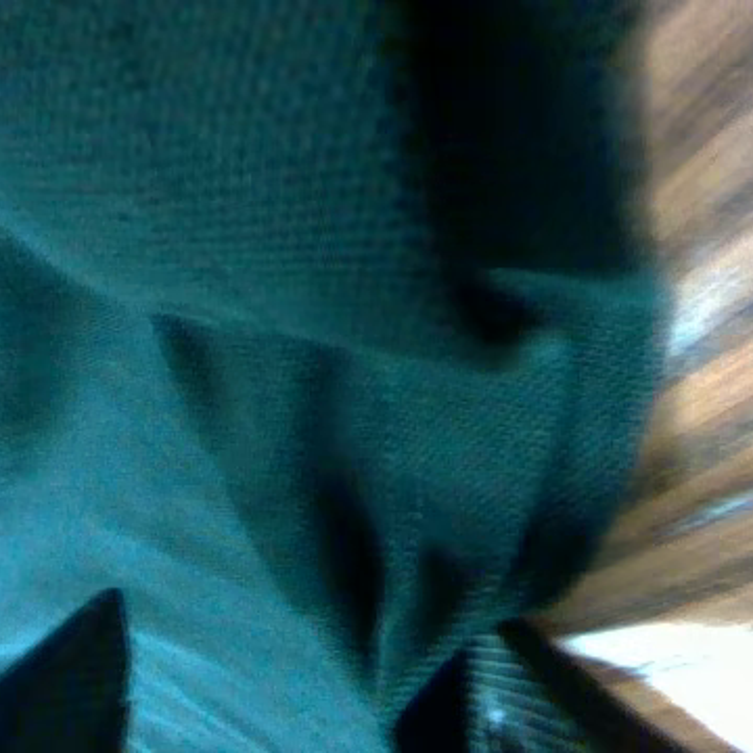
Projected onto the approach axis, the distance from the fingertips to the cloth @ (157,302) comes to 0.5 cm.
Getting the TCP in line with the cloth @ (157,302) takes 1.8 cm left and 4.5 cm up.
